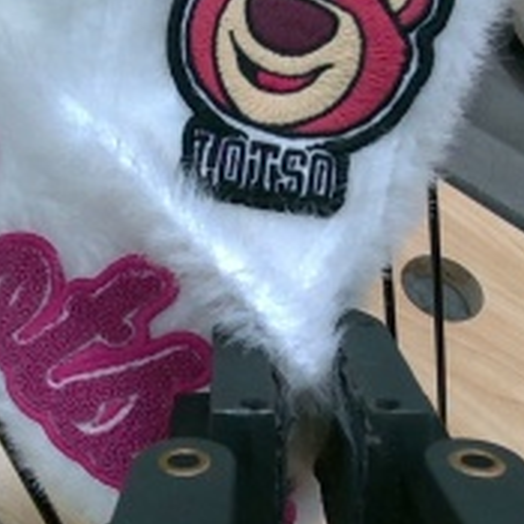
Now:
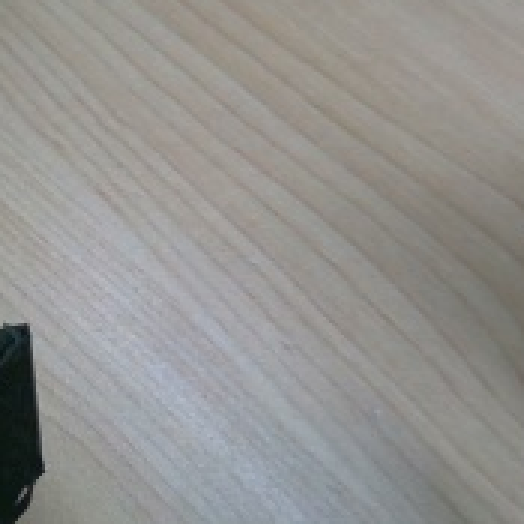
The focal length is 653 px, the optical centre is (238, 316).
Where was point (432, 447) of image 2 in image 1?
out of view
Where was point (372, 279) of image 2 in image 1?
out of view
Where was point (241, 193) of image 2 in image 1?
out of view
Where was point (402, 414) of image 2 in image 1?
out of view
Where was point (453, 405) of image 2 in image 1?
out of view
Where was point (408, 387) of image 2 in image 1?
out of view
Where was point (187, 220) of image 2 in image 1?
out of view
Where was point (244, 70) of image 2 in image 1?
out of view
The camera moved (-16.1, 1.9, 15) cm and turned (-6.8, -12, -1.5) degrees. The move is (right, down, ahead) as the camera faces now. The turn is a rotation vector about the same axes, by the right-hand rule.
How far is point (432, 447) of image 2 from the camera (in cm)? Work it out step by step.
In image 1: out of view, so can't triangulate
Depth by eye ≈ 13.4 cm
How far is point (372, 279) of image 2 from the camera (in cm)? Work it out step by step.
In image 1: out of view, so can't triangulate
Depth by eye ≈ 15.5 cm
